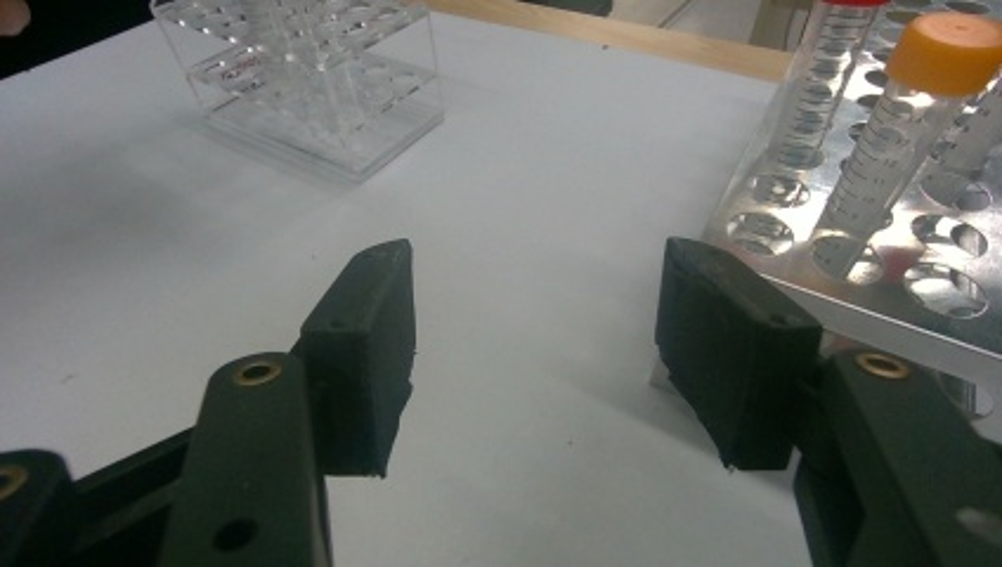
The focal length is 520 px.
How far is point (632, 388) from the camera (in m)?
0.203
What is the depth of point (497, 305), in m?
0.234
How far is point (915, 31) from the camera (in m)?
0.117
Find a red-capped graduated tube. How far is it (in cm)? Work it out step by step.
Position in the image: (804, 102)
Edges: (783, 82), (838, 105)
Size in pixels = √((838 - 783)² + (105 - 82)²) = 60 px
Actual size ≈ 1.8 cm
Distance from the camera = focal length × actual size / size in pixels = 520 × 1.8 / 60 = 15.6 cm
